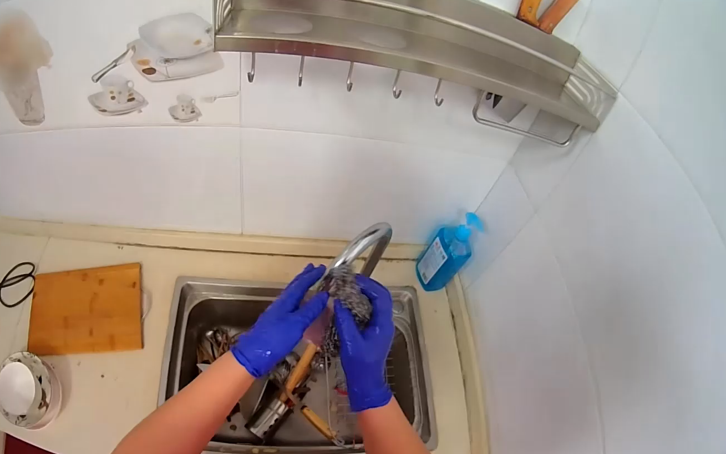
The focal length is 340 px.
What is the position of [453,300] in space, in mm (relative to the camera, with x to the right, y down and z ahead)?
(251, 195, 895)

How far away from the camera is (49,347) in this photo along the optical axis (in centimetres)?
51.2

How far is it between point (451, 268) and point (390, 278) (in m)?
0.206

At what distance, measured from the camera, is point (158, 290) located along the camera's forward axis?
0.696m

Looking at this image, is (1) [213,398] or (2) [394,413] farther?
(2) [394,413]

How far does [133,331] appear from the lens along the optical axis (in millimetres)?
620

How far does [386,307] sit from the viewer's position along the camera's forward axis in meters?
0.395

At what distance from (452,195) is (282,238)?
43.5 centimetres

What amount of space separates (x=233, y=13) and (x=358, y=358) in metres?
0.475

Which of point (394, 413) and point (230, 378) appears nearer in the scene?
point (230, 378)

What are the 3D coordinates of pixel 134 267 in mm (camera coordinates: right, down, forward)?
(-558, 102, 702)

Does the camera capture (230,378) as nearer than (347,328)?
Yes

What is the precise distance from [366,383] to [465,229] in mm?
500

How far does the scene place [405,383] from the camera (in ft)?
2.558

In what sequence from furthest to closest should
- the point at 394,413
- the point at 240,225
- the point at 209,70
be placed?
the point at 240,225 → the point at 209,70 → the point at 394,413

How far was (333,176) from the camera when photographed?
0.704m

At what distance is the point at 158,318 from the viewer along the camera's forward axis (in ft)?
2.160

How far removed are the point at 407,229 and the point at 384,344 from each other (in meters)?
0.528

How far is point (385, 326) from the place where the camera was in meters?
0.390

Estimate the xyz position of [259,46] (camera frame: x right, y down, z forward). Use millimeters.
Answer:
(-102, -194, 316)

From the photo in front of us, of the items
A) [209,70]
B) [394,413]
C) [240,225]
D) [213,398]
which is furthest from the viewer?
[240,225]

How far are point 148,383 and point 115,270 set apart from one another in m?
0.302

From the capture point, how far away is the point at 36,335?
1.666ft
